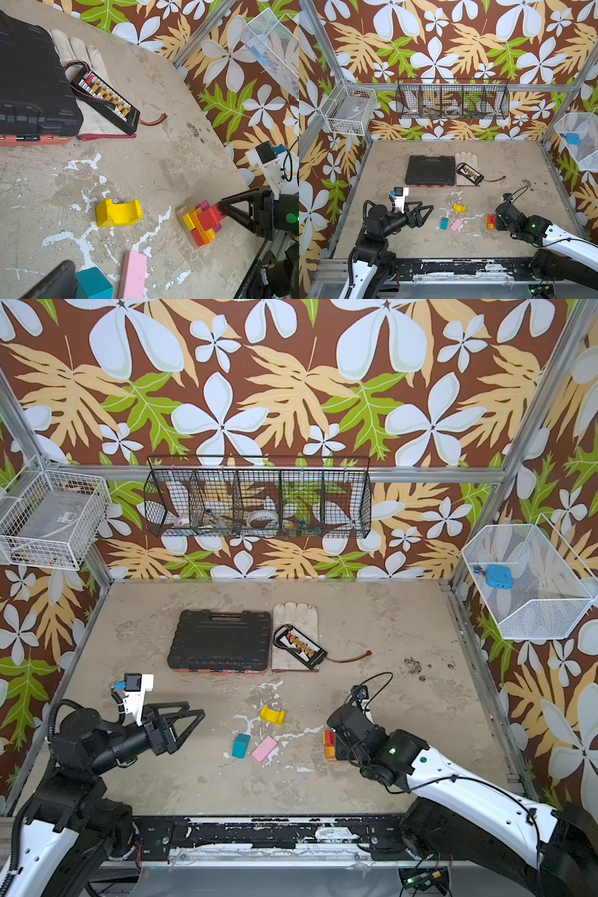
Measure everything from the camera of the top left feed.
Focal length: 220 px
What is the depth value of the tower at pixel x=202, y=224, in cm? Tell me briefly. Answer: The z-distance from the camera to the tower at pixel x=202, y=224 is 39 centimetres.
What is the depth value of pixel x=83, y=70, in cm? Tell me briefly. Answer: The z-distance from the camera to pixel x=83, y=70 is 43 centimetres.
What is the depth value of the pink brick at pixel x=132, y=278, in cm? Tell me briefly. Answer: The z-distance from the camera to the pink brick at pixel x=132, y=278 is 29 centimetres.
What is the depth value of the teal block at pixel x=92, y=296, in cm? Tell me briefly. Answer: The z-distance from the camera to the teal block at pixel x=92, y=296 is 24 centimetres.
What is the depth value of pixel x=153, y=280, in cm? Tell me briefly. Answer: The z-distance from the camera to pixel x=153, y=280 is 33 centimetres.
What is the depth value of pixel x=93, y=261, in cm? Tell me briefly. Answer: The z-distance from the camera to pixel x=93, y=261 is 29 centimetres.
